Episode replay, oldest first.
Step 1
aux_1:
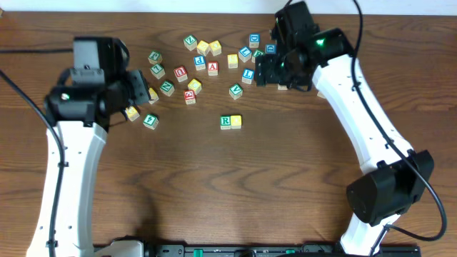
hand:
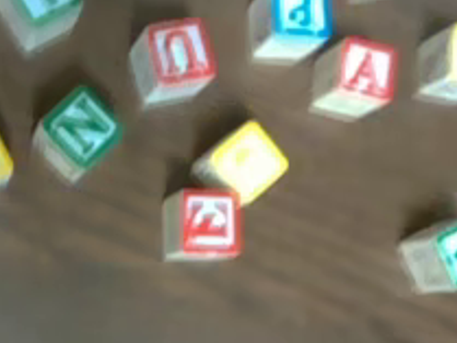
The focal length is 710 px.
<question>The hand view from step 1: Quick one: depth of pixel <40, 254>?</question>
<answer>~33 cm</answer>
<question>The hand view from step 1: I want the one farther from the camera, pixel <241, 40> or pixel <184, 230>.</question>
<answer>pixel <241, 40></answer>
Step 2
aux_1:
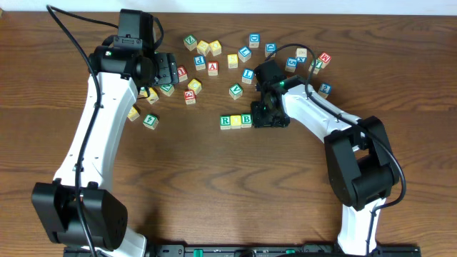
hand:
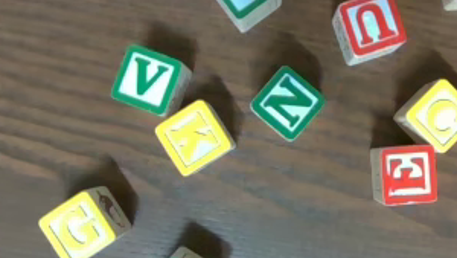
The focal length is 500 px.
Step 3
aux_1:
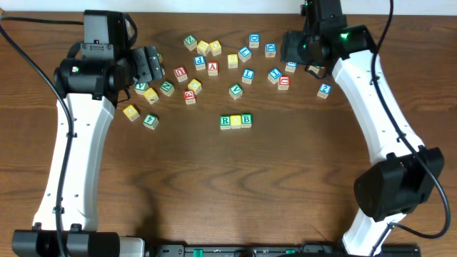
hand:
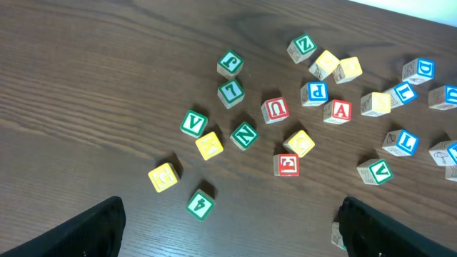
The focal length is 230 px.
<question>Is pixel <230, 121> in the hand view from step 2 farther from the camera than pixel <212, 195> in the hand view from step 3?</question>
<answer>no</answer>
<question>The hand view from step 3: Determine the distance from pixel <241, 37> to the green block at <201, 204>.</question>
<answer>~27 cm</answer>
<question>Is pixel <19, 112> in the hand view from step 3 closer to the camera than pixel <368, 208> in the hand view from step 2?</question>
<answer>no</answer>
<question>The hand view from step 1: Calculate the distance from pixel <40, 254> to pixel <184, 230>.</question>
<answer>~7 cm</answer>
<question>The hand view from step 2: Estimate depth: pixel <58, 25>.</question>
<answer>~30 cm</answer>
